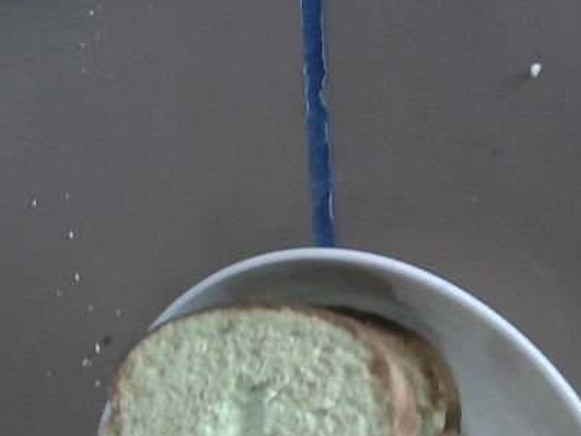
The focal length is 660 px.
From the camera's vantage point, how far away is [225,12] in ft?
0.898

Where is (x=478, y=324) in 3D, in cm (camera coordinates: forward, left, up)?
(20.9, -6.0, -3.4)

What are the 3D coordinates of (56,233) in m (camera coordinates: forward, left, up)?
(0.319, 0.109, -0.007)

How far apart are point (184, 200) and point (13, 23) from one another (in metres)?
0.136

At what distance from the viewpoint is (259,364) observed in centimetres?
20.7

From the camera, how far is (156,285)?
0.289m

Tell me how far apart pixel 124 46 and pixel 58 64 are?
4.0cm

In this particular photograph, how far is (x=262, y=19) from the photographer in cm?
26.5

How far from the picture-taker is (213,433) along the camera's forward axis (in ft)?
0.684

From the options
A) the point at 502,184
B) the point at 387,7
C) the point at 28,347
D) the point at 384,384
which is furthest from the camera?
the point at 28,347

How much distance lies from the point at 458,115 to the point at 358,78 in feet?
0.134

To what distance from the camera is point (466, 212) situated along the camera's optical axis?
224 millimetres

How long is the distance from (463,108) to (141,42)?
14.8 cm

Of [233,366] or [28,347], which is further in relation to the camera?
[28,347]

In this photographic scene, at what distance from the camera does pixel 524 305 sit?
8.44 inches

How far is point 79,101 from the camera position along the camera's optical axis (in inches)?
12.29

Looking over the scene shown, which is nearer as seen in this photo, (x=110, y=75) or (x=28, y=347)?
(x=110, y=75)

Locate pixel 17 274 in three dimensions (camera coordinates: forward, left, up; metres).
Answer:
(0.331, 0.131, -0.027)

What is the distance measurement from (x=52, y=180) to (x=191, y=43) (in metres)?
0.097

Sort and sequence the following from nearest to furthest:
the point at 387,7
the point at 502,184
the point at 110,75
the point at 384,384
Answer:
the point at 384,384 → the point at 502,184 → the point at 387,7 → the point at 110,75

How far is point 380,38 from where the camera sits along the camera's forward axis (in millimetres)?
241

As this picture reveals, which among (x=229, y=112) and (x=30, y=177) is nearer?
(x=229, y=112)

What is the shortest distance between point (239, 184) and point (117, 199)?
0.211 ft
